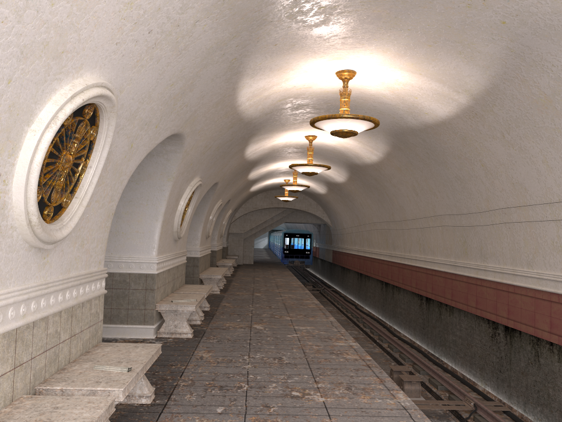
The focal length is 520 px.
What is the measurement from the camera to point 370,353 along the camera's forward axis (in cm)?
1246

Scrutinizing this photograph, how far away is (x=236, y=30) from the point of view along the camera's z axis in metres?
4.90

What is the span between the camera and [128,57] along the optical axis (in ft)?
12.3

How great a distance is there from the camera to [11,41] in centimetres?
247

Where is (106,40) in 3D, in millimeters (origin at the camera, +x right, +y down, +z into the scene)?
(-1112, -1088, 3304)

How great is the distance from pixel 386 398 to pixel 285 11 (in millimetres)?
3987

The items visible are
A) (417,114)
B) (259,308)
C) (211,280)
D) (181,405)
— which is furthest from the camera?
(211,280)

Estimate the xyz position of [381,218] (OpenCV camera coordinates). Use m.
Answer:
(3.12, 0.23, 16.07)

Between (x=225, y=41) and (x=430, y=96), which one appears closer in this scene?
(x=225, y=41)

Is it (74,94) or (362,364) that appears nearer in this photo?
(74,94)

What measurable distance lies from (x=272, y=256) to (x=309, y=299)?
27689 millimetres

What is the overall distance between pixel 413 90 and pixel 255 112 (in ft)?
8.46

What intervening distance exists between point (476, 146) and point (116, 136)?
5.67 meters

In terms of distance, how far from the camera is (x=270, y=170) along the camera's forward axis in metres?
17.9

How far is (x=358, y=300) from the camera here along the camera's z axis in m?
20.7

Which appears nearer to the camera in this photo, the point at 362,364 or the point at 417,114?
the point at 362,364

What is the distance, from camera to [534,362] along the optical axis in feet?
25.0

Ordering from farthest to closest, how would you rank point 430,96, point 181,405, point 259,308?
point 259,308, point 430,96, point 181,405

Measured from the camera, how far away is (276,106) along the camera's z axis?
8.85 m

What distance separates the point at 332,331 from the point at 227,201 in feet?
32.0

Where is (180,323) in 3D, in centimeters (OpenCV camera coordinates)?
(-155, 173, 800)

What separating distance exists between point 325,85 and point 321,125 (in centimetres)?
110

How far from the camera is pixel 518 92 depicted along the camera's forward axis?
6.09 metres
